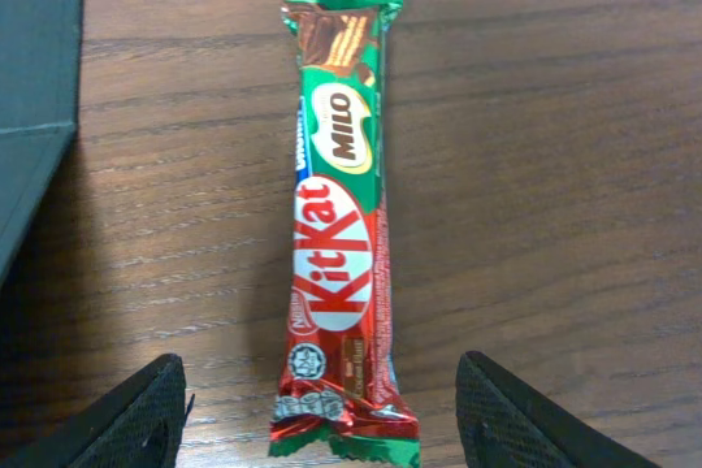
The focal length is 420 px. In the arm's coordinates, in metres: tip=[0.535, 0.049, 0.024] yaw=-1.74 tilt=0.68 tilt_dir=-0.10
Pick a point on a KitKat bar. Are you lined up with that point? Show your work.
KitKat bar: at (341, 407)
Spot straight below the gripper: (317, 382)
Offset right in the picture ~ 0.006 m
Offset up in the picture ~ -0.005 m
Picture right, in the arm's axes = (cos(yaw), sin(yaw)) = (cos(-1.74), sin(-1.74)) = (-0.168, -0.986)
Picture up, in the arm's axes = (-sin(yaw), cos(yaw)) = (0.986, -0.168)
Move = offset right * picture right + offset up * picture up = 0.006 * (-0.168, -0.986) + (-0.005) * (0.986, -0.168) = (-0.006, -0.005) m
New position = tip + move = (0.535, 0.049) + (-0.006, -0.005) = (0.529, 0.044) m
Distance to move = sqrt((-0.006)**2 + (-0.005)**2) = 0.008 m
Lined up (within 0.02 m)? 0.008 < 0.02, so yes
